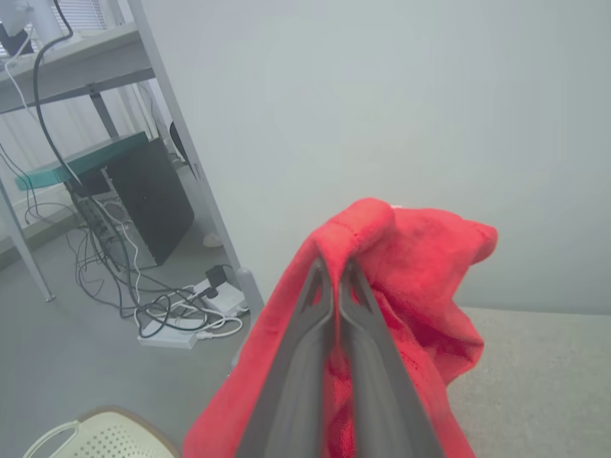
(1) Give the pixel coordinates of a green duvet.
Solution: I can't see the green duvet here.
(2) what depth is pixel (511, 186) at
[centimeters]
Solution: 47.4 cm
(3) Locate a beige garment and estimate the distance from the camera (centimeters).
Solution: This image doesn't seem to have a beige garment in it.
